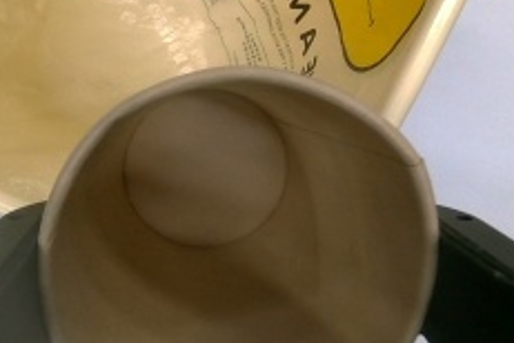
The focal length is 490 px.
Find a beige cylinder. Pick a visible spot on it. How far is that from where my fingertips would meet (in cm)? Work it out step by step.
Where the fingertips would meet: pixel (226, 228), depth: about 11.2 cm
Beige cylinder: pixel (239, 234), depth: about 16.0 cm
Forward = object depth - fingertip depth = 16.0 - 11.2 = 4.8 cm
Right of the fingertips: about 0.8 cm
Down from the fingertips: about 0.5 cm
Straight-line distance = sqrt(forward^2 + right^2 + down^2) = sqrt(4.8^2 + 0.8^2 + 0.5^2) = 4.9 cm
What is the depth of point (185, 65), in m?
0.282
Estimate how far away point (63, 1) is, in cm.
27.1
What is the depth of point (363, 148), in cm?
8.2
